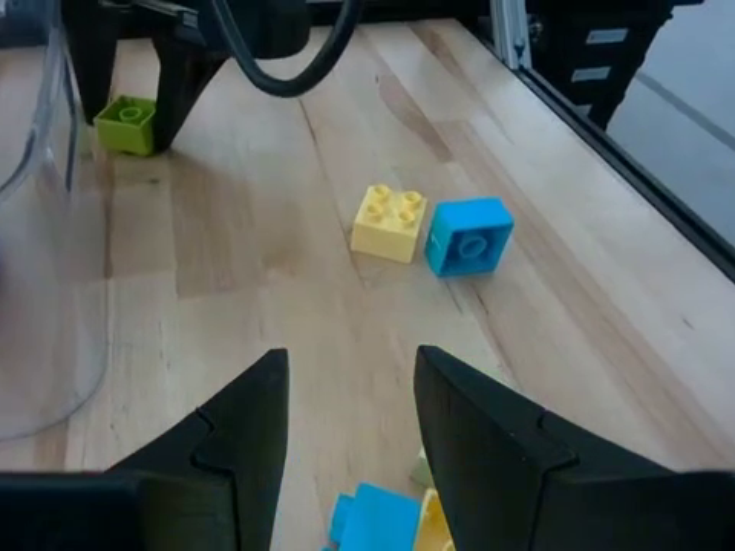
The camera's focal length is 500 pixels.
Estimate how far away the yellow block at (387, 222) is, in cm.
26.5
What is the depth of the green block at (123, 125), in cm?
30.9
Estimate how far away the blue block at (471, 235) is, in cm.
23.2
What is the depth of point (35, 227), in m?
0.263
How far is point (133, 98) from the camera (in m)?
0.310
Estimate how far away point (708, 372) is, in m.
0.212
